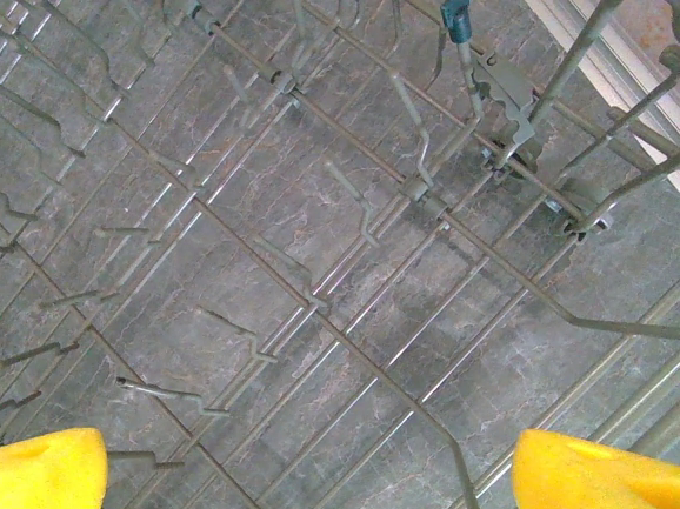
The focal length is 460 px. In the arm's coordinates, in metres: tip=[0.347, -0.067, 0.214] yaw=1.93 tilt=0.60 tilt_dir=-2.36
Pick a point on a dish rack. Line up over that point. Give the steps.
Dish rack: at (241, 238)
Spot straight below the gripper: (395, 361)
Error right in the picture ~ -0.102 m
Error up in the picture ~ 0.081 m
Picture right, in the arm's axes = (cos(yaw), sin(yaw)) = (cos(1.93), sin(1.93)) = (-0.352, 0.936)
Picture up, in the arm's axes = (-sin(yaw), cos(yaw)) = (-0.936, -0.352)
Move = error right * picture right + error up * picture up = -0.102 * (-0.352, 0.936) + 0.081 * (-0.936, -0.352) = (-0.040, -0.124) m
Target = tip + move = (0.347, -0.067) + (-0.040, -0.124) = (0.307, -0.191) m
Distance to move = sqrt((-0.040)**2 + (-0.124)**2) = 0.130 m
Already lined up (within 0.02 m)? 0.130 >= 0.02, so no
